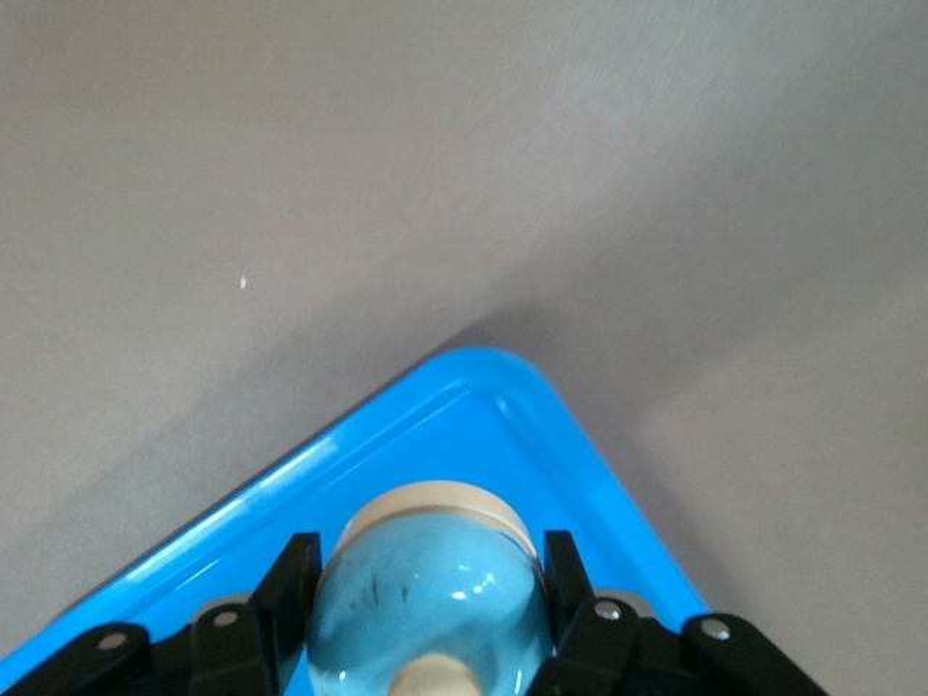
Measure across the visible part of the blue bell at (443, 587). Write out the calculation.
Physical size ≈ 5.3 cm
Endpoints: (318, 587), (544, 587)
Size in the image = 544 - 318 = 226 px
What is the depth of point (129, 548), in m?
0.28
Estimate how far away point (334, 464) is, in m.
0.24
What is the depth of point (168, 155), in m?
0.24
